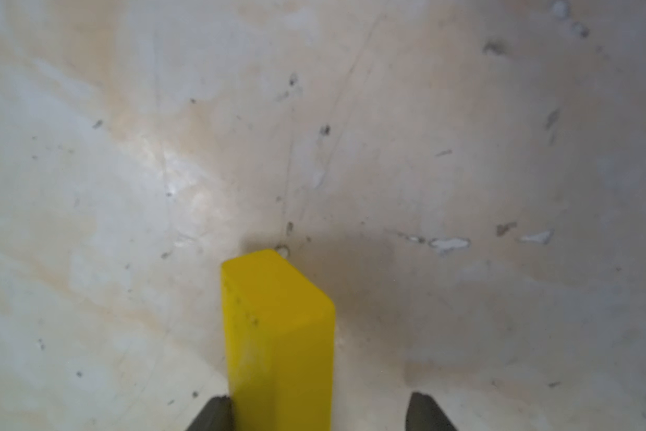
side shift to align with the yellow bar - left 1 cm
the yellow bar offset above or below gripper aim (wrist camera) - up 3 cm
